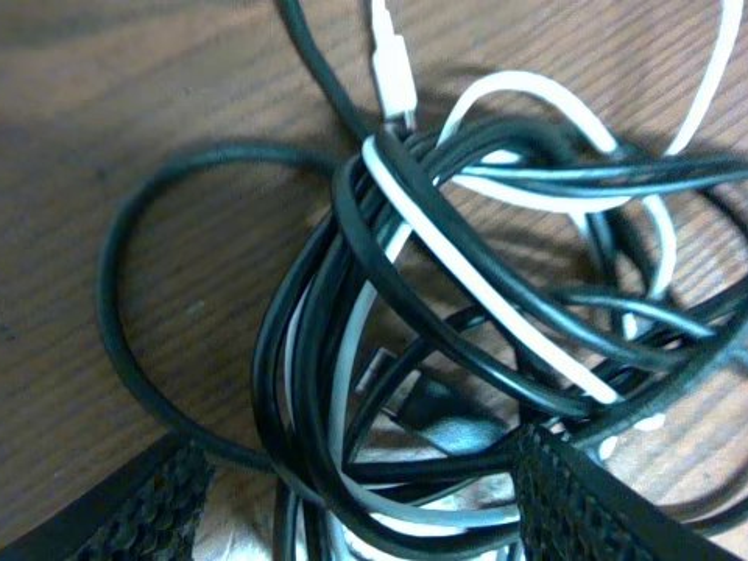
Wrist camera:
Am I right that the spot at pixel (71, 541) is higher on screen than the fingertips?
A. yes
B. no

B

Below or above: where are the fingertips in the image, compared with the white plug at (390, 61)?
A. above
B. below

B

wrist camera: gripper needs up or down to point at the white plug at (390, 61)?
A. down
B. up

B

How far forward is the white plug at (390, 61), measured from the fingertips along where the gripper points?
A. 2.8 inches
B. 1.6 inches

A

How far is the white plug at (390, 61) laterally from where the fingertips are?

0.4 inches to the right

